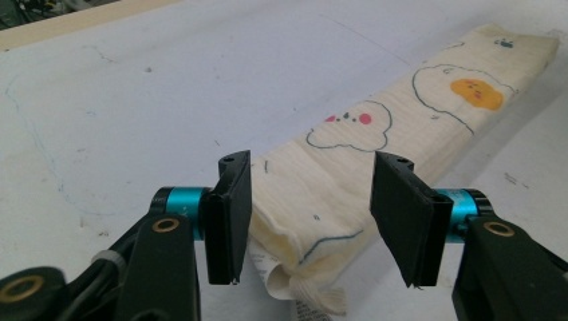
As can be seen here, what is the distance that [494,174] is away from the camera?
0.651ft

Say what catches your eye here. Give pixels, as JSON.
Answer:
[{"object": "folded cloth", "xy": [374, 146]}]

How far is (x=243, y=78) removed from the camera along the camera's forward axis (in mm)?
243

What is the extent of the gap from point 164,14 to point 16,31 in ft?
0.43

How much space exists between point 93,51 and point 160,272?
27.0 cm

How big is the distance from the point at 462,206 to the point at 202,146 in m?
0.16

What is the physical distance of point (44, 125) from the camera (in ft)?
0.65

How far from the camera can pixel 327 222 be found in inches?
5.19

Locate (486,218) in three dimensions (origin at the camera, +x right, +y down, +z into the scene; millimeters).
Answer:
(49, 14, 69)

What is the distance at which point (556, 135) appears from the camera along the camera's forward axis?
22.9 cm

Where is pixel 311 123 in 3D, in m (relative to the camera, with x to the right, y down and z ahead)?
(0.021, -0.027, 0.215)

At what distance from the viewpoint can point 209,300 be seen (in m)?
0.14

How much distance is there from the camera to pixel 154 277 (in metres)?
0.05

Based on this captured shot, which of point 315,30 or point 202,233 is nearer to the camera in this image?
point 202,233

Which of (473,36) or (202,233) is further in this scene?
(473,36)

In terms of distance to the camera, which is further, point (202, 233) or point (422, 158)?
point (422, 158)

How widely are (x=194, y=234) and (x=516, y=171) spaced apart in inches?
8.84

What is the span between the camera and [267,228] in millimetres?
128
